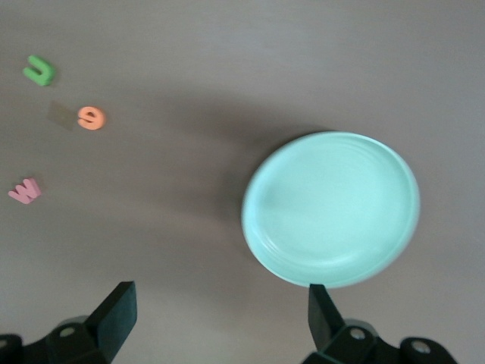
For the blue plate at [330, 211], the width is 20 centimetres.
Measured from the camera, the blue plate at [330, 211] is 36 centimetres away.
